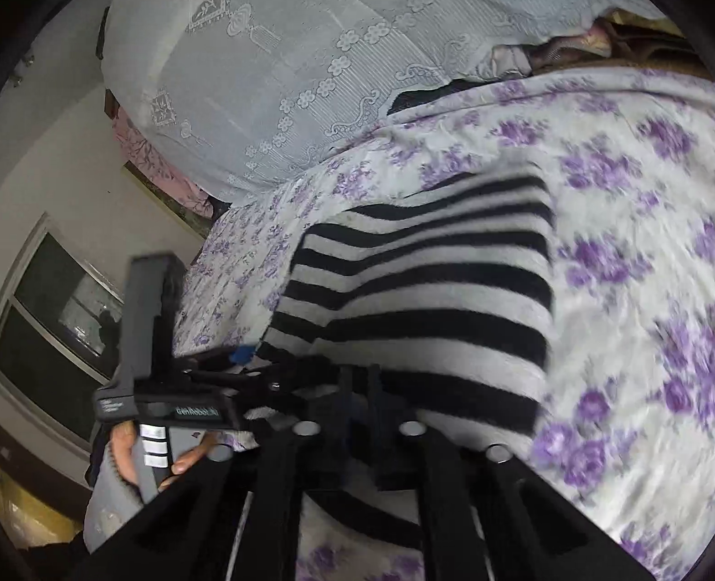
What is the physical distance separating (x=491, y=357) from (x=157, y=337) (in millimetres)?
173

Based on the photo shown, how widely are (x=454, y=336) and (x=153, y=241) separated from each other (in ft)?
5.989

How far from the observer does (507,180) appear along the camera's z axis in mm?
159

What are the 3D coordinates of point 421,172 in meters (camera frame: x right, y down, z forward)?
(0.073, -0.135, 0.297)

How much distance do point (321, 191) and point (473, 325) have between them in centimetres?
37.7

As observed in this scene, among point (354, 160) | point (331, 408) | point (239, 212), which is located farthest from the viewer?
point (239, 212)

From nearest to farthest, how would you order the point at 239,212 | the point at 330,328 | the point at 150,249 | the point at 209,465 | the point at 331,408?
the point at 209,465 < the point at 331,408 < the point at 330,328 < the point at 239,212 < the point at 150,249

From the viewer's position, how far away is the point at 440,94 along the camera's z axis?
1.316 ft

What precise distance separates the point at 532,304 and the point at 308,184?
47.9cm

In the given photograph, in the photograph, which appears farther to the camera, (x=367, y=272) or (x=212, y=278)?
(x=212, y=278)

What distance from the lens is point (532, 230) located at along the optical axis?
0.124 metres

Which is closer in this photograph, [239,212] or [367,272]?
[367,272]

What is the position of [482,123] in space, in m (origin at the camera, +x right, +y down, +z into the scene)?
(0.136, -0.186, 0.247)

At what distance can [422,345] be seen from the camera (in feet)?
0.379

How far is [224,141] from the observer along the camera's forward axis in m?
0.703

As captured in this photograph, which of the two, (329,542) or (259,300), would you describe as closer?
(329,542)

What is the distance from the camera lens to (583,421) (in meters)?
0.082

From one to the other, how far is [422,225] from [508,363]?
0.393 ft

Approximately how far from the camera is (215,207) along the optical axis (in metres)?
1.313

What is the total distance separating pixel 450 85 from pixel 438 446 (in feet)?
1.760

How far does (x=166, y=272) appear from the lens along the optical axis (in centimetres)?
13.9

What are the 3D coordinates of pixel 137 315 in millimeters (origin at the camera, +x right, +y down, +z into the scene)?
(-128, 13, 126)

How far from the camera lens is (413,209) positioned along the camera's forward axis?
212 millimetres
